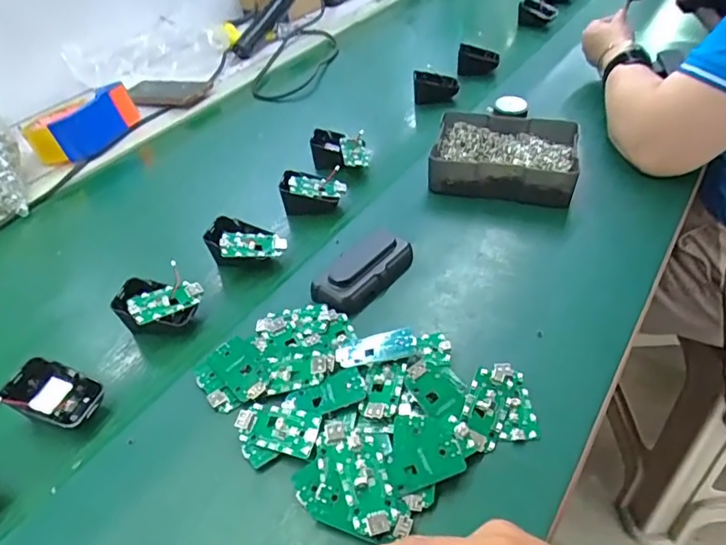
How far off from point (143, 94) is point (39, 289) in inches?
17.41

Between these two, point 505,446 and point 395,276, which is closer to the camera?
point 505,446

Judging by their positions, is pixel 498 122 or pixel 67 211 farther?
pixel 67 211

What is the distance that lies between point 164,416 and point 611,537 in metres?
0.938

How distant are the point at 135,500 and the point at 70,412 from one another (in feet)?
0.344

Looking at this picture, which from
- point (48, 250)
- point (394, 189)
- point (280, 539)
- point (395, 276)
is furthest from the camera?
point (48, 250)

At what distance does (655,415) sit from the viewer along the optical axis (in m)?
1.238

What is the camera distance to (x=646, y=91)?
58.7 centimetres

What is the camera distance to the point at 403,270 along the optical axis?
1.660 ft

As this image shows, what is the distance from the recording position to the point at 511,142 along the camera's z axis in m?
0.628

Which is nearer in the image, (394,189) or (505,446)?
(505,446)

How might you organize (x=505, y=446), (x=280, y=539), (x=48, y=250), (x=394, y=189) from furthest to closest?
(x=48, y=250) > (x=394, y=189) > (x=505, y=446) > (x=280, y=539)

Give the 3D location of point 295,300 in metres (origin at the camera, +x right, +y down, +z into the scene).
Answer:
(-0.065, 0.027, 0.499)

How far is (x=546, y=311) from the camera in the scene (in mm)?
559

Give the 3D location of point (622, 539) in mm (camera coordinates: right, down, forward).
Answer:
(492, 506, 987)

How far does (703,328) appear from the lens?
71.3 cm

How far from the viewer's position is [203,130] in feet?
2.866

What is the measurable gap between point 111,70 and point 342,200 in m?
0.618

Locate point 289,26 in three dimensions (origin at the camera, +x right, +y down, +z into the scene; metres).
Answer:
(-0.150, -0.501, 1.059)

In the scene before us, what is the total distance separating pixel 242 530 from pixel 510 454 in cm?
19.1

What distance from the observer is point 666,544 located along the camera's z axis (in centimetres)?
96.2

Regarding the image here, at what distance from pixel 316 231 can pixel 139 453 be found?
303mm

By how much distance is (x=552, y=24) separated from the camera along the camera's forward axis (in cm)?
103.9
